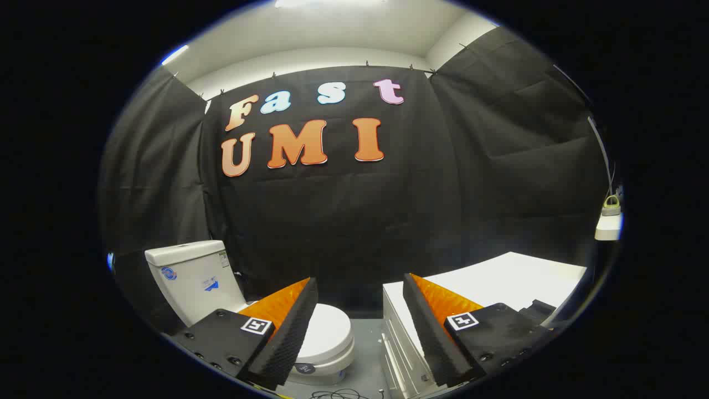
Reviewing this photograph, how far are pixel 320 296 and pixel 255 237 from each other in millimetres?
733

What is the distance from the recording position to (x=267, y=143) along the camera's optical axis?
1178mm

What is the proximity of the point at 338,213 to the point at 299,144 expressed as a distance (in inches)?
24.88

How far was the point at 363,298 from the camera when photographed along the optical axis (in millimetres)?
1191

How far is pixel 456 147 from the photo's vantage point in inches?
45.86

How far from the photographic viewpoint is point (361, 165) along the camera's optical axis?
1.177m

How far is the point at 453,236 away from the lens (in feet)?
3.805

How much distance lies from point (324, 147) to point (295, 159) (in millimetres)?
227

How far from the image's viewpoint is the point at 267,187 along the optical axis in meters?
1.175

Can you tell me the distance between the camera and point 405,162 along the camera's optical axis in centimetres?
118.1

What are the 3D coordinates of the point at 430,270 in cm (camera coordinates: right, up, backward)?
(52.7, -58.0, -116.9)

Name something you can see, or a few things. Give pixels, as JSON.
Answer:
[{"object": "toilet", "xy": [327, 343]}, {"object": "tank", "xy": [191, 276]}, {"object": "white cabinet", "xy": [498, 276]}]

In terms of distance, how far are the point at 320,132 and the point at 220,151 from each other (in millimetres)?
1002

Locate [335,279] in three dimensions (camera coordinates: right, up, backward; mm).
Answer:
(-177, -648, -1188)

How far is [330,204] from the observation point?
117.2cm
